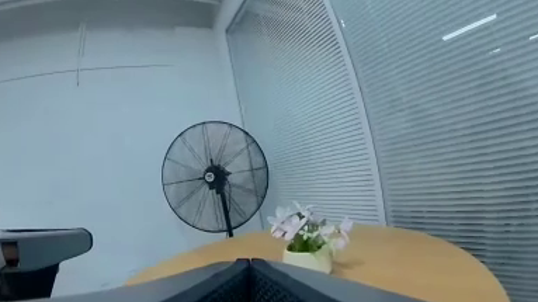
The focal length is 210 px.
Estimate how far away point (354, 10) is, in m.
0.762
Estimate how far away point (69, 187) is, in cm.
136.3
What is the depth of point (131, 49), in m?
1.719
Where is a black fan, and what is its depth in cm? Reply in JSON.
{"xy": [215, 167], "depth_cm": 147.3}
